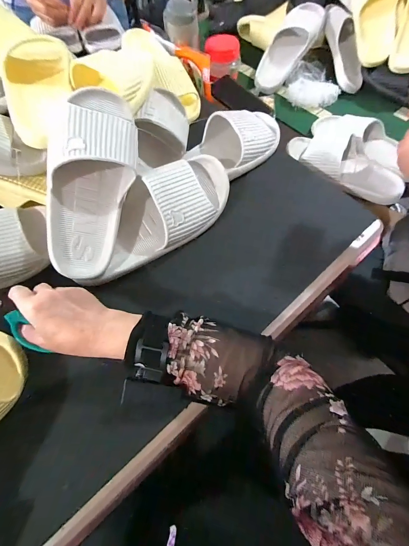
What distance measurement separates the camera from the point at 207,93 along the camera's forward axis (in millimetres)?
630

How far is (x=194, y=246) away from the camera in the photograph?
1.417 feet

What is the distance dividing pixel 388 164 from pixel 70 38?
0.844 m

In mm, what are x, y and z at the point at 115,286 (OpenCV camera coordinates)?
(-131, 20, 394)

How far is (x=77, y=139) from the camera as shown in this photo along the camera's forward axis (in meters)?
0.331

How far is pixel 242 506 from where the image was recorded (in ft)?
1.138

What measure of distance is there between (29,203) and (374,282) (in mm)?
776

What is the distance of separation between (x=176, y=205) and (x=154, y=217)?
0.184 feet

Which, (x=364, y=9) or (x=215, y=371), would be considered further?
(x=364, y=9)

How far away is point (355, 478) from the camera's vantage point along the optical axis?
18.4cm

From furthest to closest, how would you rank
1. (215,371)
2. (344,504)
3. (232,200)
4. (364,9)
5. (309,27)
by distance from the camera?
1. (309,27)
2. (364,9)
3. (232,200)
4. (215,371)
5. (344,504)

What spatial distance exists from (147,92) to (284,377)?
467 millimetres

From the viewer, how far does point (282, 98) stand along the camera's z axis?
0.768 meters

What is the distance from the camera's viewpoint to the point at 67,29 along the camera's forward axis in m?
0.665

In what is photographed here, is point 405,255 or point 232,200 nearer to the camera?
point 232,200

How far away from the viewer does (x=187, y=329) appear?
31.3 cm

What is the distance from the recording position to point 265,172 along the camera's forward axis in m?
0.492

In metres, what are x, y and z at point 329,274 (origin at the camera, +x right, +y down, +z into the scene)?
(0.197, 0.002, 0.419)

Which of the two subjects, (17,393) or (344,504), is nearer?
(344,504)

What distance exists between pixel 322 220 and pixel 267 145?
7.16 inches

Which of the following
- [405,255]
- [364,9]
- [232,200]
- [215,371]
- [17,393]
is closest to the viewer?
[215,371]

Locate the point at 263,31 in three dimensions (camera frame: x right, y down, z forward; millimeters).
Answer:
(184, -747, 825)

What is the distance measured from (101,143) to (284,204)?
0.298m
